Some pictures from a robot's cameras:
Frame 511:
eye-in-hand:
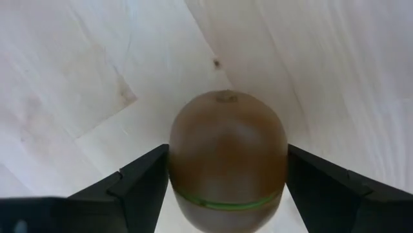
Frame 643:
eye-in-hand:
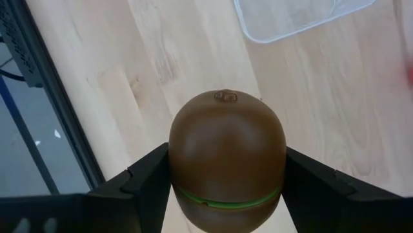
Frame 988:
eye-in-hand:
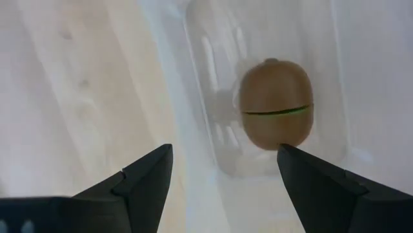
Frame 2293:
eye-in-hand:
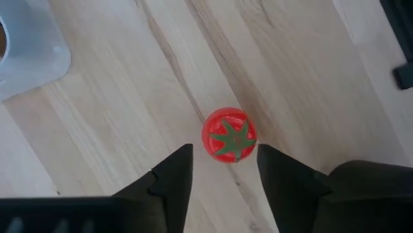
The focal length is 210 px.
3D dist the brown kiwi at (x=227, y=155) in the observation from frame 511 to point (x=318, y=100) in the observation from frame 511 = 61 millimetres
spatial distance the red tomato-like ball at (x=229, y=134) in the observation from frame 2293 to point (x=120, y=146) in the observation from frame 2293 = 129 millimetres
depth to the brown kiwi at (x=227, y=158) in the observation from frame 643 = 77 millimetres
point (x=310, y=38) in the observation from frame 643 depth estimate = 282 millimetres
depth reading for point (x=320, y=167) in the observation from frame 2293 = 240 millimetres
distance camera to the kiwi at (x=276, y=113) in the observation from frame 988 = 139 millimetres
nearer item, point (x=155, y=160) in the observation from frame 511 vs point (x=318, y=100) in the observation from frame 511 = Point (x=155, y=160) in the observation from frame 511
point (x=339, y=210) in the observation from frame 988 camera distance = 65 millimetres
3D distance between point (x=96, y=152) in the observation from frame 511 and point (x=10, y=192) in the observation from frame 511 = 66 millimetres
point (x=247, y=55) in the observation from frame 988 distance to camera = 179 millimetres
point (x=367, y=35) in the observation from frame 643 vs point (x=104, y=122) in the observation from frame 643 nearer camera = Point (x=367, y=35) in the observation from frame 643
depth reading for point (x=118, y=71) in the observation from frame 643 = 330 millimetres
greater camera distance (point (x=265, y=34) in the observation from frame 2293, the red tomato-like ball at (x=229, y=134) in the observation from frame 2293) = Point (x=265, y=34) in the observation from frame 2293
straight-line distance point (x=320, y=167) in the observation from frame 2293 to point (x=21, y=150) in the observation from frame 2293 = 349 millimetres
